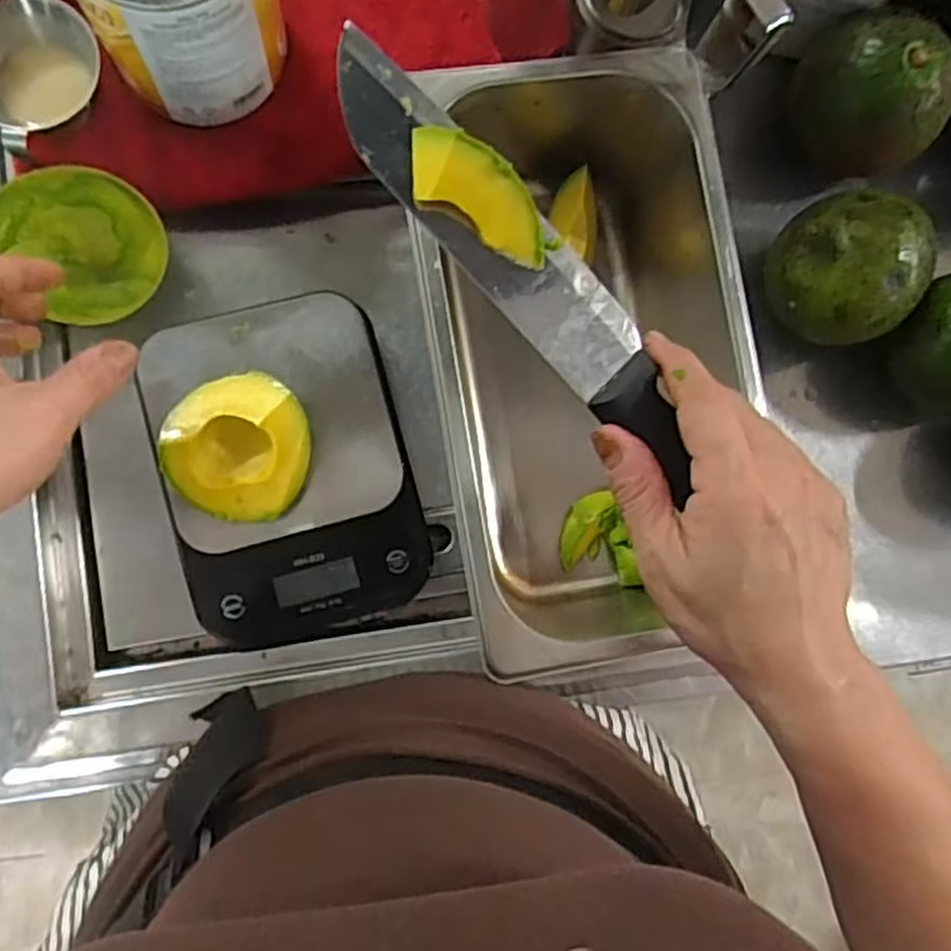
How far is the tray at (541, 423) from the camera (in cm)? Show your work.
Opposite edges: (540, 59), (641, 656)
Actual size ≈ 35.6 cm
Apparent size = √((641 − 540)² + (656 − 59)²) = 605 px
Focal length ≈ 780 px
Distance = focal length × actual size ÷ apparent size = 780 × 35.6 ÷ 605 = 45.9 cm
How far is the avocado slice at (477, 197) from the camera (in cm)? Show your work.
Opposite edges: (411, 150), (561, 243)
Actual size ≈ 6.4 cm
Apparent size = √((561 − 411)² + (243 − 150)²) = 176 px
Distance = focal length × actual size ÷ apparent size = 780 × 6.4 ÷ 176 = 28.4 cm
